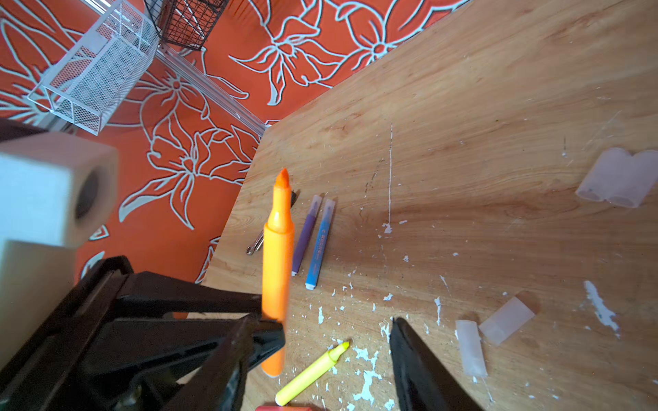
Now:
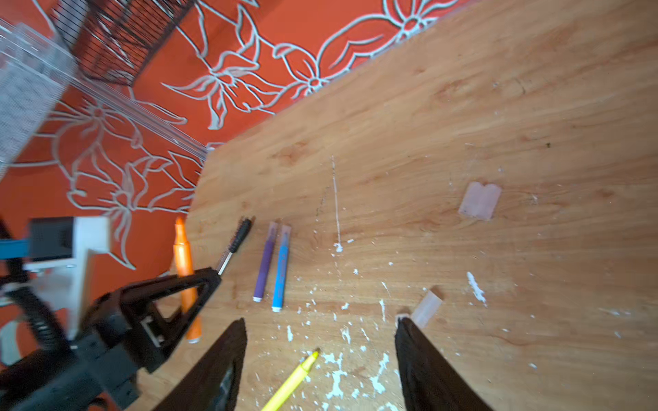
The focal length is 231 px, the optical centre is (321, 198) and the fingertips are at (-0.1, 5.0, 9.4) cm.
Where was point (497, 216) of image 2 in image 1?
[653, 202]
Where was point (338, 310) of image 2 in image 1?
[378, 301]
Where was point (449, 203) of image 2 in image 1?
[560, 180]
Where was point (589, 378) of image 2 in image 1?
out of view
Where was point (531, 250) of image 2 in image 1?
out of view
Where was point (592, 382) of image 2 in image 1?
out of view
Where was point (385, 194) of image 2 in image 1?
[456, 168]
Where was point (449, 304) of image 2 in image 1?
[546, 322]
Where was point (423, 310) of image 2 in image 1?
[500, 321]
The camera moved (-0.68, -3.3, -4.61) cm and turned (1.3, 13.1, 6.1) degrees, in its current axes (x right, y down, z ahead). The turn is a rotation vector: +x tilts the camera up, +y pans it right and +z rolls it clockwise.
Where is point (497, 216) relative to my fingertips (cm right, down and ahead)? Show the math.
Same point in image 1: (653, 202)
Lens distortion: small
Without the rotation = (653, 202) rotated by (-1.3, -13.1, -6.1) degrees = (529, 181)
Shift in y = 181 - 216 = -35 px
Pixels from centre = 181 - 198 = -17 px
Depth = (focal length * move down - pixels from centre * move ahead) / shift = (231 * (-3.3) - (-17) * (-4.61)) / (-35) = (-762.3 - 78.37) / (-35) = -840.67 / (-35) = 24.0 cm
Right of the camera ≈ 18.4 cm
Down from the camera ≈ 1.7 cm
Offset = (right, down, depth) - fingertips = (18.4, 1.7, 24.0) - (-0.1, 5.0, 9.4) = (18.5, -3.3, 14.6) cm
Between the fingers? no
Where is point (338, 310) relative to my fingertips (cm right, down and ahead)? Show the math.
Same point in image 1: (378, 301)
Lens distortion: small, but non-square pixels can throw off triangulation
Estimated depth ≈ 31.5 cm
Right of the camera ≈ 2.3 cm
Down from the camera ≈ 14.3 cm
Offset = (right, down, depth) - fingertips = (2.3, 14.3, 31.5) - (-0.1, 5.0, 9.4) = (2.4, 9.3, 22.1) cm
Between the fingers? no
